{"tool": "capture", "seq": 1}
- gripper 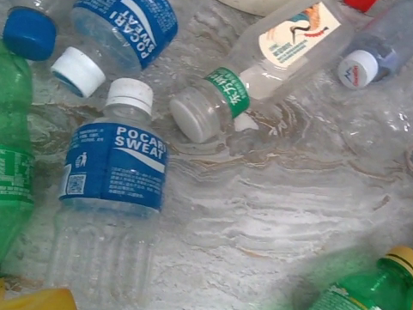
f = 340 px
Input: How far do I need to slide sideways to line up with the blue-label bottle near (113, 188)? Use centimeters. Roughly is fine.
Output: Left: 7 centimeters.
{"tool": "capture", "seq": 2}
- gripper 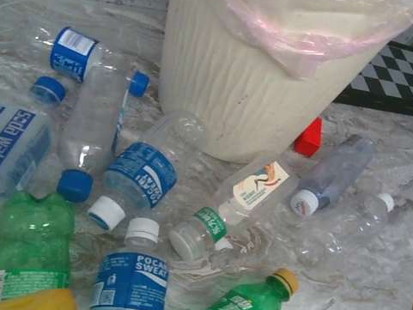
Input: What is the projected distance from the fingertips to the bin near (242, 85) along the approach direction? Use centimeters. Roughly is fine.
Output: 28 centimeters.
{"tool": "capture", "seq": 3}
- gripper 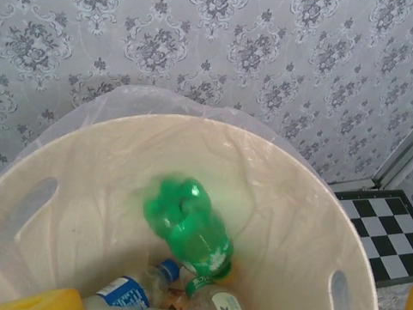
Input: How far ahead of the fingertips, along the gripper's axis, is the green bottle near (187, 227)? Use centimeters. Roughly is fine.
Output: 22 centimeters.
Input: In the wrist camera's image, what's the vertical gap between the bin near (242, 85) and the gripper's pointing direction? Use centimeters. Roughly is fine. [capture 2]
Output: Up: 1 centimeter.
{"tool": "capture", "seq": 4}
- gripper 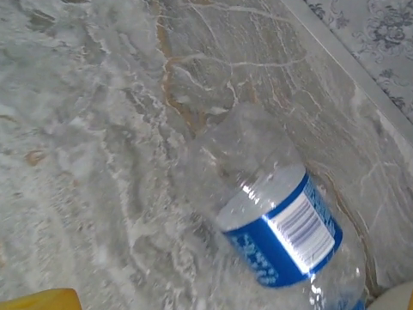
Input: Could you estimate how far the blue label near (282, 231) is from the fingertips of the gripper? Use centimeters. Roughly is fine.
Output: 7 centimeters.
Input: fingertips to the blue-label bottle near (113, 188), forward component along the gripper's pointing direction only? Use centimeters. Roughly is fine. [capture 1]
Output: 10 centimeters.
